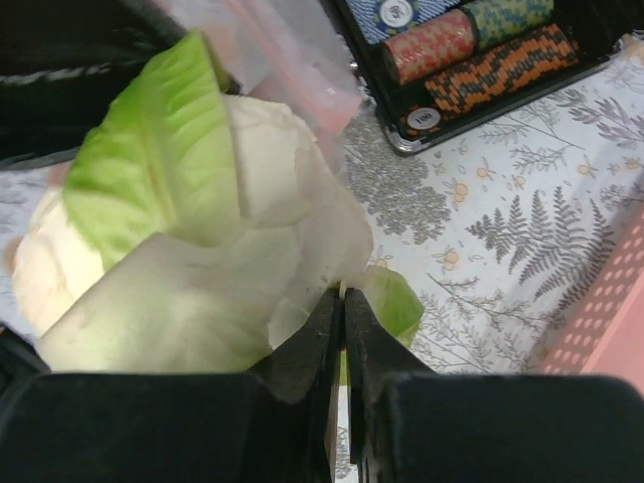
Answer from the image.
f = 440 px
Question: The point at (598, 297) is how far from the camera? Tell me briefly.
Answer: Seen from the camera, the point at (598, 297) lies at a depth of 32.2 cm.

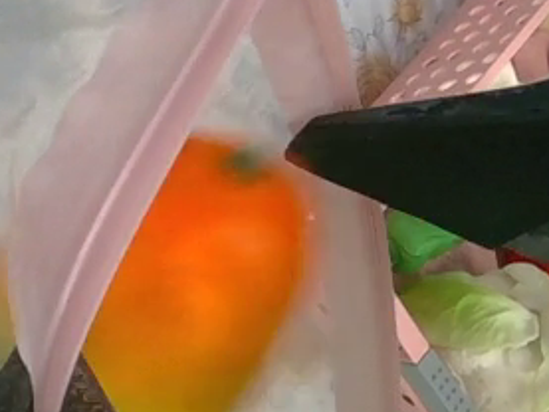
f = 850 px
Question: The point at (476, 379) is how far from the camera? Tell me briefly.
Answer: Seen from the camera, the point at (476, 379) lies at a depth of 42.4 cm.

